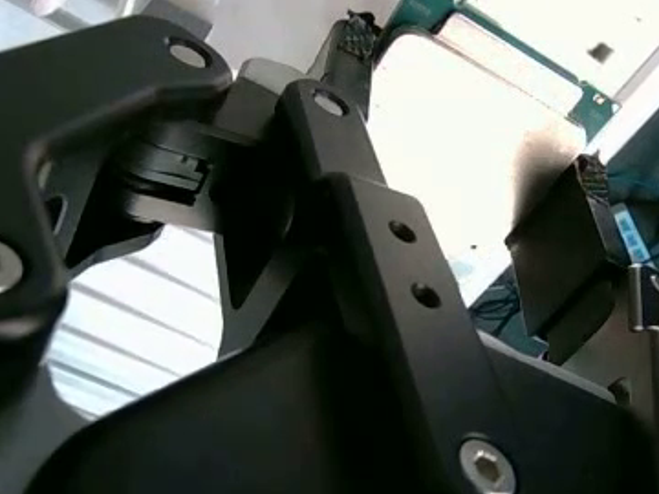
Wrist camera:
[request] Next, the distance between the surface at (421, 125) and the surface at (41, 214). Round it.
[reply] 9 cm
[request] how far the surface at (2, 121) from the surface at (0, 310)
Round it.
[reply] 3 cm
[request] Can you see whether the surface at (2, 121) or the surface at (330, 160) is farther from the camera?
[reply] the surface at (330, 160)
